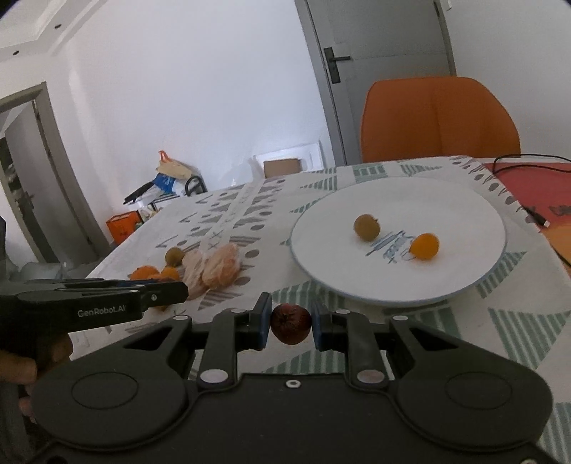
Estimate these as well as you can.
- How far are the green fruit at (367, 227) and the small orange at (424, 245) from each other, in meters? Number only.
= 0.066
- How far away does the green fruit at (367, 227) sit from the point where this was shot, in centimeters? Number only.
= 26.7
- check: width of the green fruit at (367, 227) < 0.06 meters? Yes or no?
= Yes.
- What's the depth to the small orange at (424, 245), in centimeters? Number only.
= 21.9
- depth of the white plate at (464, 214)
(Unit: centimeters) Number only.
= 23.2
